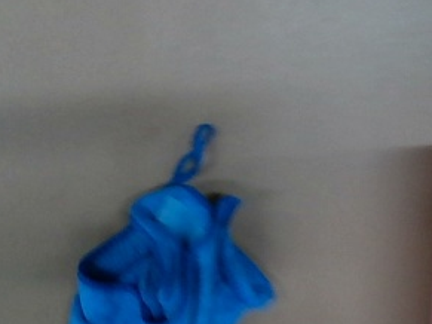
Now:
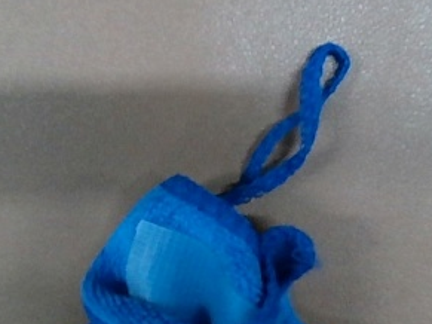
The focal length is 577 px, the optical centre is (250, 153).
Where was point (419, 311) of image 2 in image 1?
[252, 226]
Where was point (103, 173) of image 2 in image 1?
[118, 179]
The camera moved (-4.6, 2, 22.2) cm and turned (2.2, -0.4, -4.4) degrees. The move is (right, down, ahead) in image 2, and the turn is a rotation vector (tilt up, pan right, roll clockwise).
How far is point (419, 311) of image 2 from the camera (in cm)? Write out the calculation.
Match in image 1: (252, 226)
Lens distortion: small
Without the rotation = (252, 226) rotated by (-2.2, 0.4, 4.4) degrees = (250, 249)
Shift in x = 250 − 419 = -169 px
Pixels from centre = 250 − 250 = 0 px
Depth = (focal length × move right − pixels from centre × move ahead) / shift = (577 × (-4.6) − 0 × 22.2) / (-169) = (-2654.2 − 0) / (-169) = -2654.2 / (-169) = 15.7 cm
